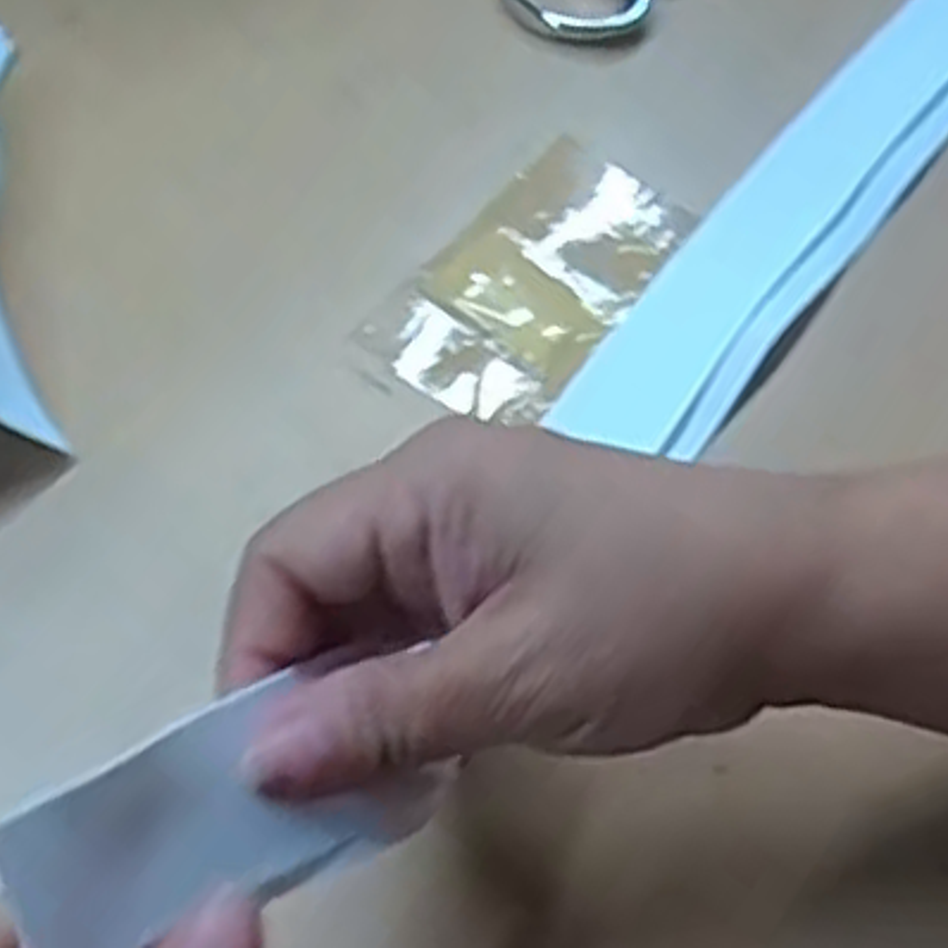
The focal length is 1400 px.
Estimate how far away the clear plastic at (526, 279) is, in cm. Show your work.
Edges: (616, 163), (425, 399)
Real size ≈ 8.7 cm
Apparent size = √((616 - 425)² + (399 - 163)²) = 304 px
Depth = focal length × real size / apparent size = 1400 × 8.7 / 304 = 40.1 cm
